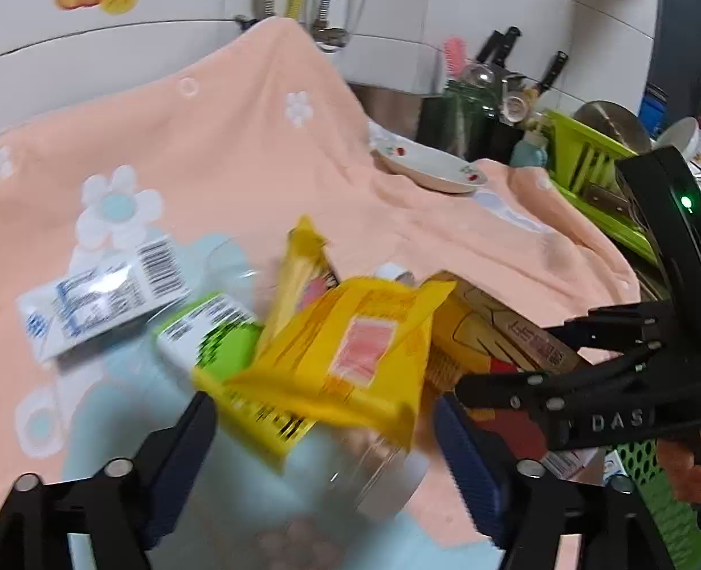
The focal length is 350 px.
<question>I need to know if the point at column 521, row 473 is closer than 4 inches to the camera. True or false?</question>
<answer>True</answer>
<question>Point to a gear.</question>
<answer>Not in this picture</answer>
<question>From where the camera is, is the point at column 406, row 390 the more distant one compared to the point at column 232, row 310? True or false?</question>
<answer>False</answer>
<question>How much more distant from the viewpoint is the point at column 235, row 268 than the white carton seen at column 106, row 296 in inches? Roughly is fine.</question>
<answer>5</answer>
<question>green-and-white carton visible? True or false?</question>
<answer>True</answer>
